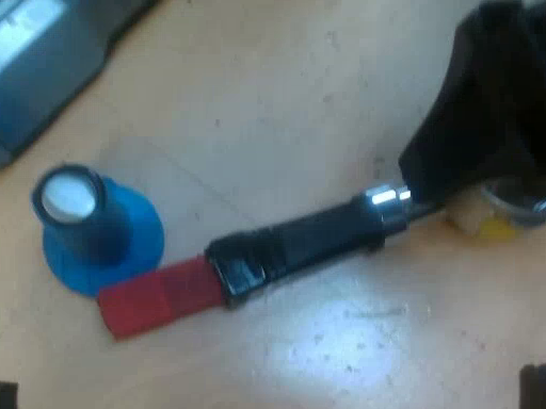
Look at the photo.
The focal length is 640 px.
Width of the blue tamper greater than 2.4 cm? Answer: yes
